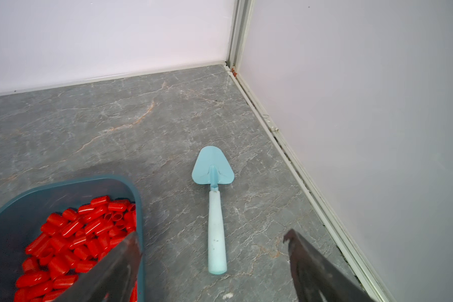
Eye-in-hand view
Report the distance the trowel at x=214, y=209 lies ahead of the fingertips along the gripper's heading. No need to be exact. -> Looking down the gripper's axis, the fingertips are behind the trowel at x=214, y=209 by 13 cm.
